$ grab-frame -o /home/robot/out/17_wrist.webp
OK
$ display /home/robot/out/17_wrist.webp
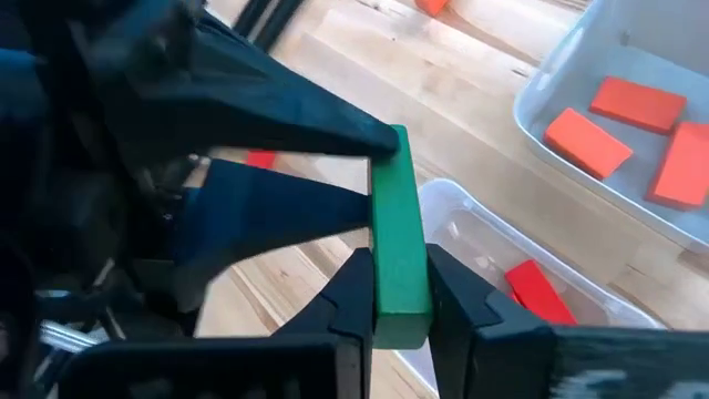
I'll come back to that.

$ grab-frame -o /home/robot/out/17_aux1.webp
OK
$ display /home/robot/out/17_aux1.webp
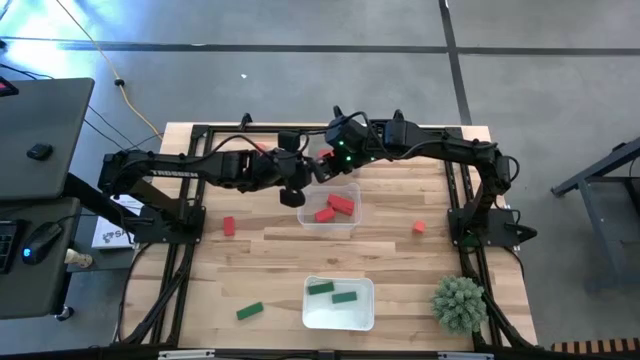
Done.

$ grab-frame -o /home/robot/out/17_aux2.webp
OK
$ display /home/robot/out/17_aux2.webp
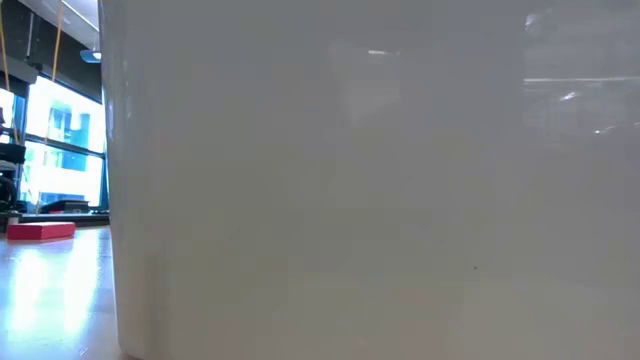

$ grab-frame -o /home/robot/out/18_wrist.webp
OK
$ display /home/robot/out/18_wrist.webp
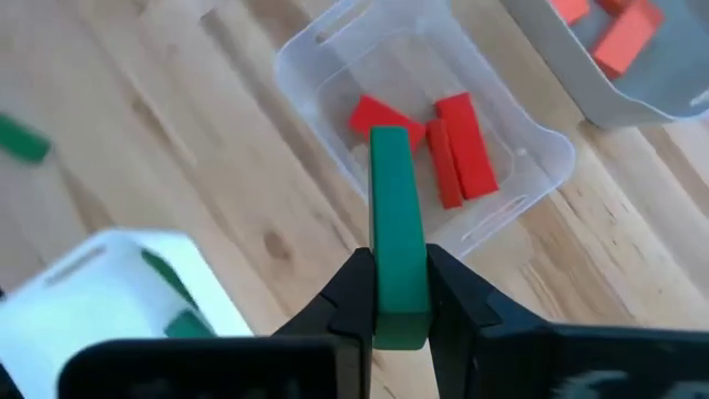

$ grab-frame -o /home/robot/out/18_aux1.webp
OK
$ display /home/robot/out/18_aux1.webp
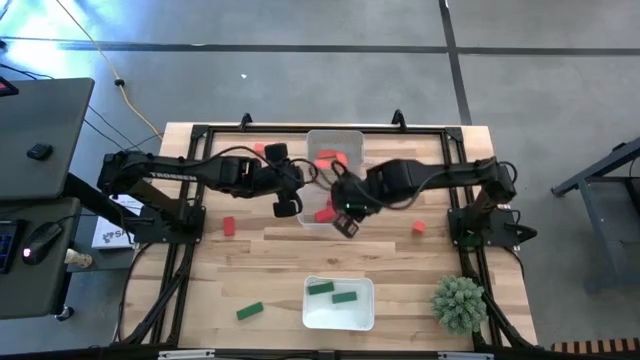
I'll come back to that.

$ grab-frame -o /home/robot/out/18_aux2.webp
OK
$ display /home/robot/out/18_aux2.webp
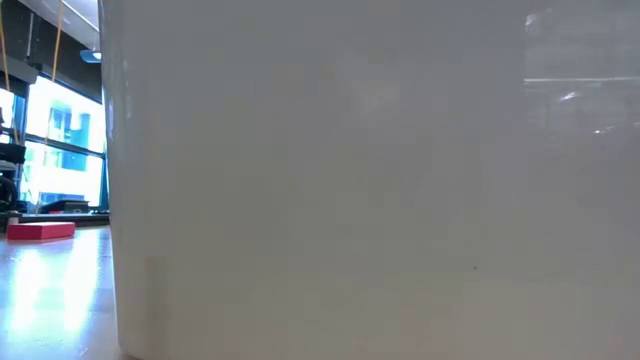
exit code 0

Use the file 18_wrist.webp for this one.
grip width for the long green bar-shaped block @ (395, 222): 0.014 m
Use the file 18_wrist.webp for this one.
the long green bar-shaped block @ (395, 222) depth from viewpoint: 0.102 m
